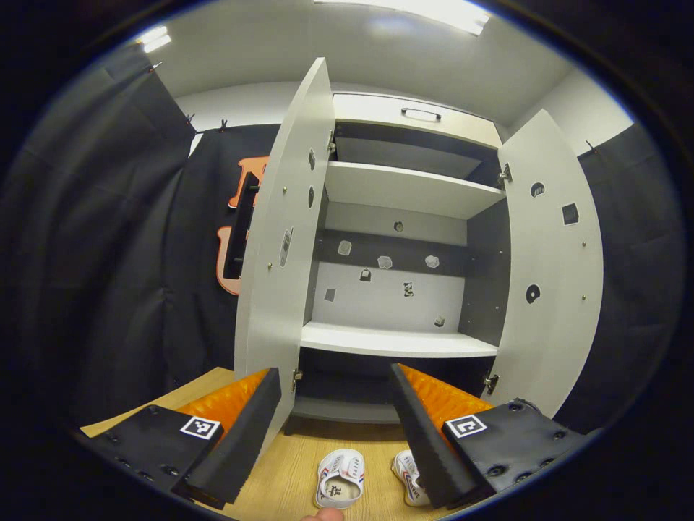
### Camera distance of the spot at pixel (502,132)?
46.2 cm

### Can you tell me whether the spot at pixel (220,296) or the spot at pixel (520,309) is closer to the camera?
the spot at pixel (520,309)

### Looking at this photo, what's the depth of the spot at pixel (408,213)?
74.8 cm

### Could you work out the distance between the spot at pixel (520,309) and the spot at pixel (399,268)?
41.7 cm

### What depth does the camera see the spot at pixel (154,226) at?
71.2 cm

